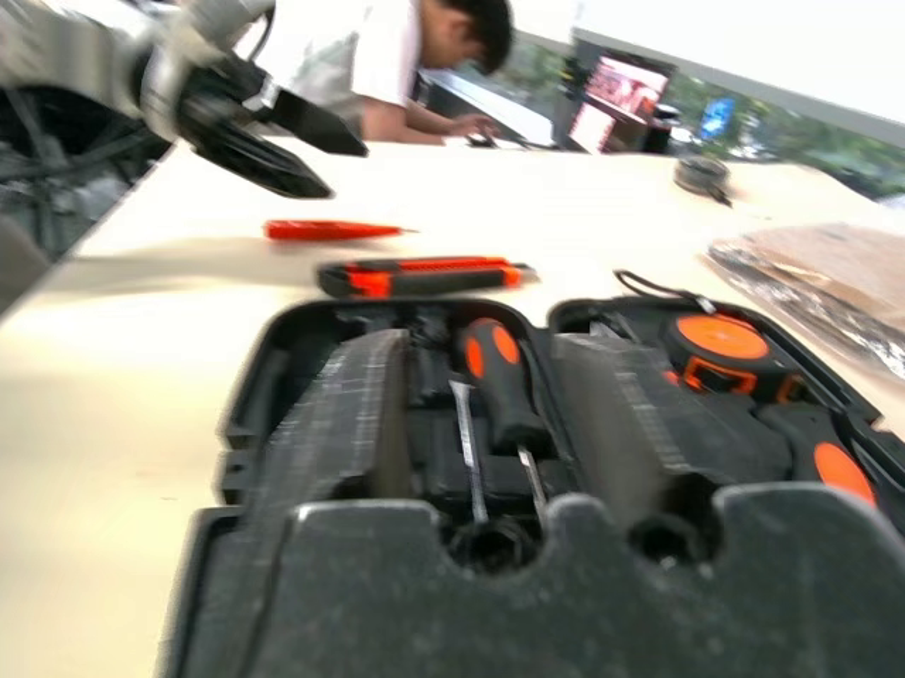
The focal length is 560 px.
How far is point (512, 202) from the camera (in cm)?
54.1
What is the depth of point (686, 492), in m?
0.072
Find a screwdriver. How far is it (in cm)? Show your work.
Position in the image: (495, 363)
Endpoints: (491, 422), (532, 408)
Size in pixels = sqrt((532 - 491)^2 + (422 - 408)^2) = 43 px
Real size: about 2.0 cm
Distance from the camera = focal length * real size / size in pixels = 560 * 2.0 / 43 = 26.0 cm
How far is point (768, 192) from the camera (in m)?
0.646
